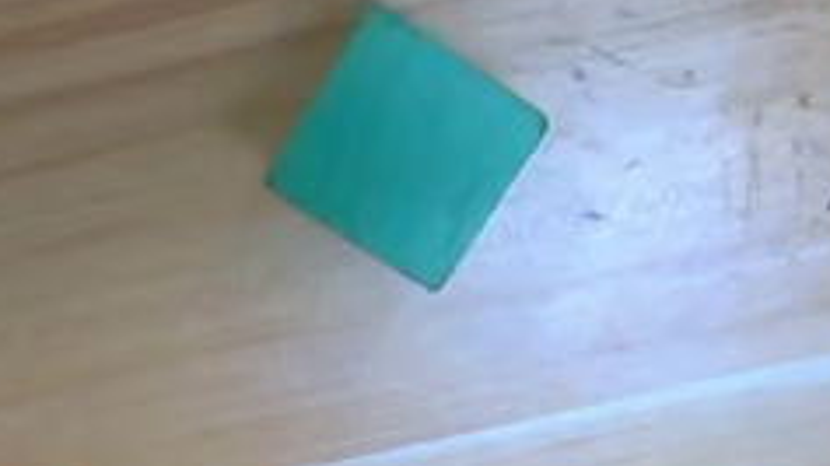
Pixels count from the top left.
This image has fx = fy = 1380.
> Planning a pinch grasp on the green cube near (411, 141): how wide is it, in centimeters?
It measures about 4.0 centimeters.
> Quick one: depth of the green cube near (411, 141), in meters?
0.260 meters, roughly.
